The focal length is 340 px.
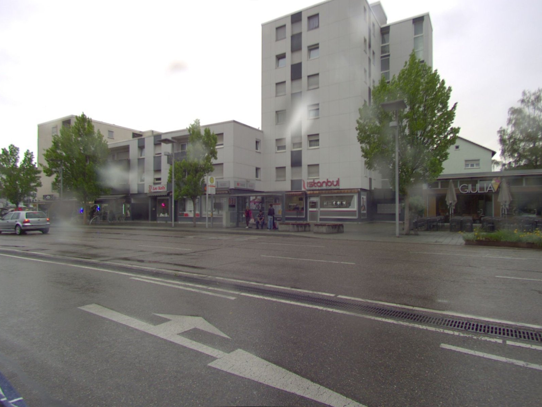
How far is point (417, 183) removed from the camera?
19.5 metres

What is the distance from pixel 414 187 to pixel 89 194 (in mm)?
28919

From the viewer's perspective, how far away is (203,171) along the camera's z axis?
85.6 feet

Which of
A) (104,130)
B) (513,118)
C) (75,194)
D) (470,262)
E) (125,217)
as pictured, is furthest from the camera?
(513,118)

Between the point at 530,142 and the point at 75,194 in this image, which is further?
the point at 530,142

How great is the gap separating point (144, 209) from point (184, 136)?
10964mm

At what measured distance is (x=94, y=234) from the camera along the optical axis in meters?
20.5

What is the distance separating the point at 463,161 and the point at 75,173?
180ft

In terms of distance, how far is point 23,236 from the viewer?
18981 millimetres

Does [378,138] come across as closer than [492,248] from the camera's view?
No

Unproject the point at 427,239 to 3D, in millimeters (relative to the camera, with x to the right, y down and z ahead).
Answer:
(6622, 1486, 14637)

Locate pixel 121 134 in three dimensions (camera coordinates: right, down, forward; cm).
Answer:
(-2440, -1091, 5413)

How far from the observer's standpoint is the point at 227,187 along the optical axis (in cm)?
3034

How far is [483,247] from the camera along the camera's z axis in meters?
12.2

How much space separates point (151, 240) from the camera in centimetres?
1585

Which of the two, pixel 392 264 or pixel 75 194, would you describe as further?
pixel 75 194

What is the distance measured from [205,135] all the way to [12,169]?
98.5 feet

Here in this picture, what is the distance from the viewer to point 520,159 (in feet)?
191

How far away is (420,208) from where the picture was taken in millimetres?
24386

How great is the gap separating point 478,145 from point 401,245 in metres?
50.5

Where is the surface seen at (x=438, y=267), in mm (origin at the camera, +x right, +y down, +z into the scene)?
(3985, 1496, 8280)

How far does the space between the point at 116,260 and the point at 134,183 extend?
98.4 feet

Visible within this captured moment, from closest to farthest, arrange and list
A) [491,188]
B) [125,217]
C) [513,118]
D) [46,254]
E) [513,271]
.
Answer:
[513,271], [46,254], [491,188], [125,217], [513,118]
